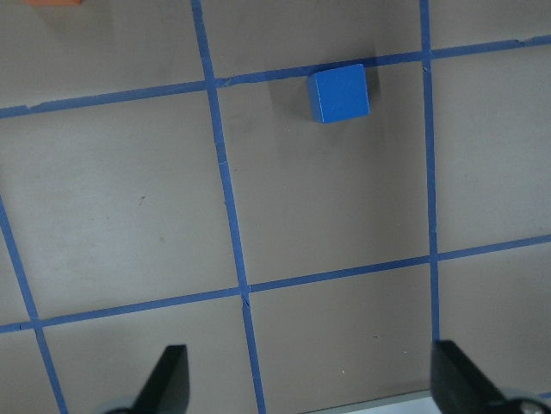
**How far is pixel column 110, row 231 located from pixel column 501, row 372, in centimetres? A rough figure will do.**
~55 centimetres

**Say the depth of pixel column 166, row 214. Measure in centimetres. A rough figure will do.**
Approximately 45 centimetres.

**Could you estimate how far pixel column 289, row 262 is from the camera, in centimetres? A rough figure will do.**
I'd say 48 centimetres.

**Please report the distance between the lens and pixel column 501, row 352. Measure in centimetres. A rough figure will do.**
Maybe 55 centimetres.

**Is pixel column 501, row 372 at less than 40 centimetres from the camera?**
No

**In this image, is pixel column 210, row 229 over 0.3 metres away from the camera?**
Yes

